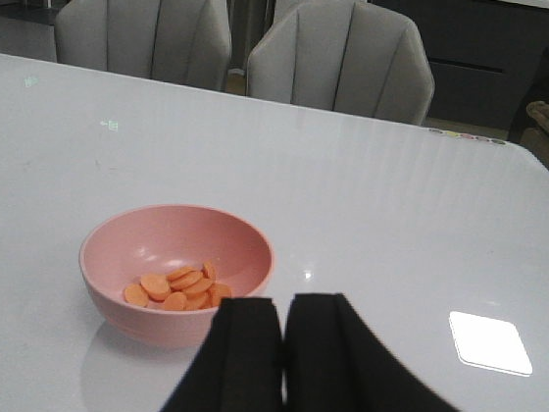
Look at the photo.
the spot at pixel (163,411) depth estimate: 79 millimeters.
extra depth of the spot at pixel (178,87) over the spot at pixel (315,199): 320 millimeters.
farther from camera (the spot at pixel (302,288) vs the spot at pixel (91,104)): The spot at pixel (91,104).
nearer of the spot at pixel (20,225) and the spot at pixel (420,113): The spot at pixel (20,225).
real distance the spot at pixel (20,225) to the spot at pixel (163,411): 427 millimeters.
